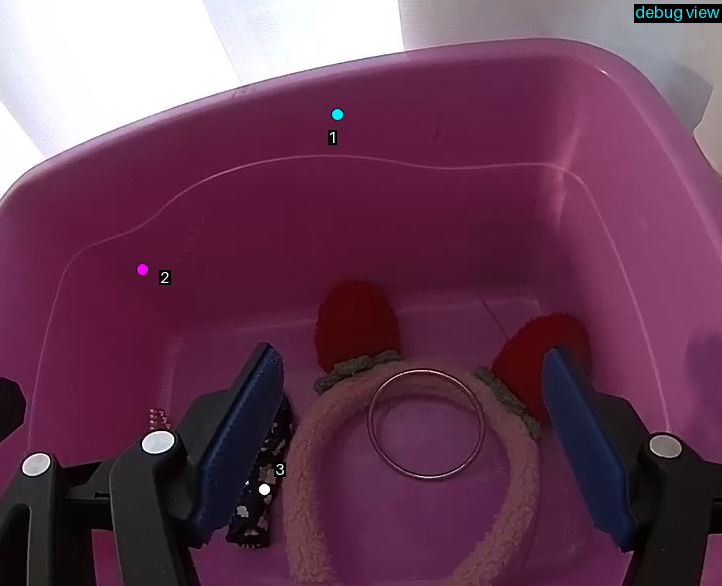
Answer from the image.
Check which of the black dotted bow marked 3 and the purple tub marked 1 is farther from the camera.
The black dotted bow

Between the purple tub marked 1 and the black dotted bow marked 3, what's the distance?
24 centimetres

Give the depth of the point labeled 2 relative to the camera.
28 centimetres

